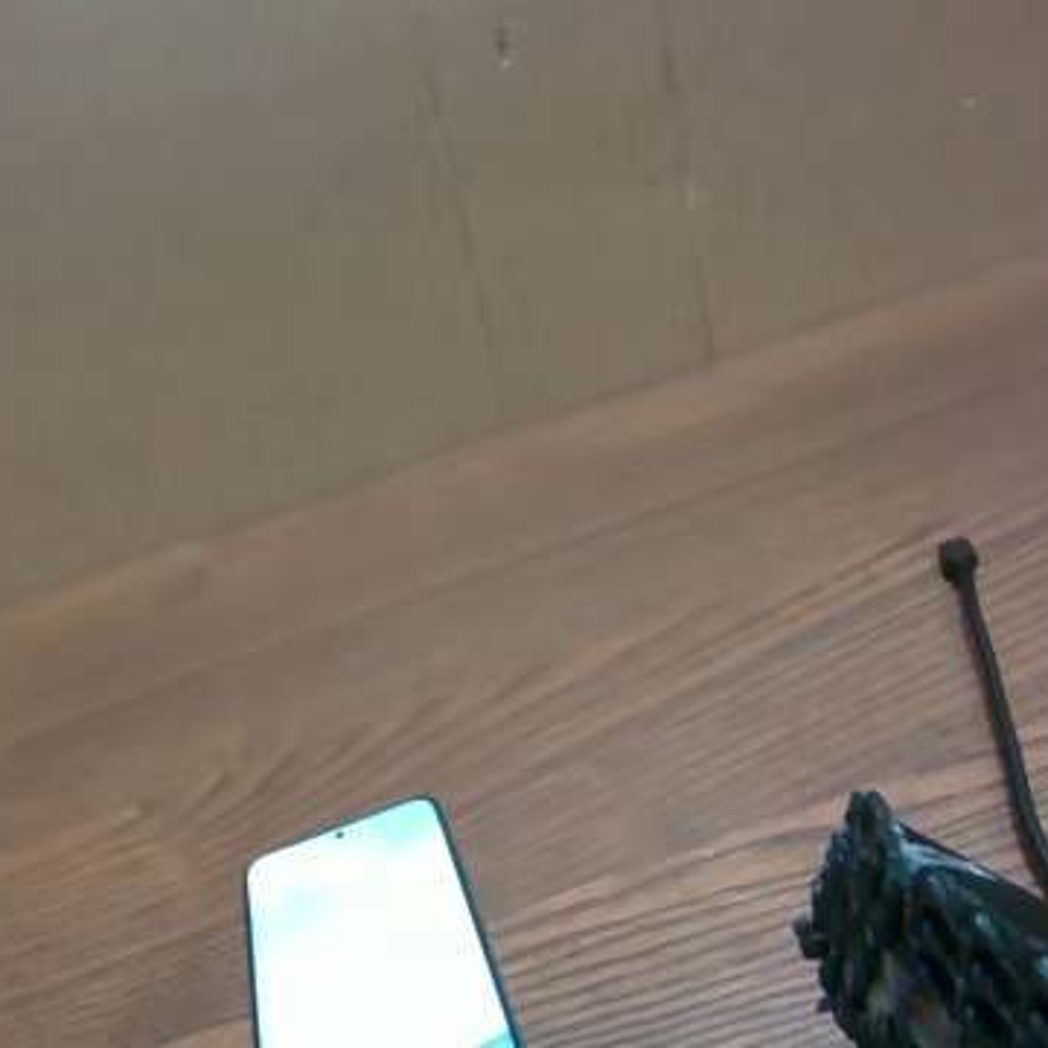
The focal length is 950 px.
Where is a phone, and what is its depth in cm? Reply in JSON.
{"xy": [371, 947], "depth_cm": 29.9}
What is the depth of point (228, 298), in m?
0.58
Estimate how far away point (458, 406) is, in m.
0.63
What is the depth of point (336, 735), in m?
0.41
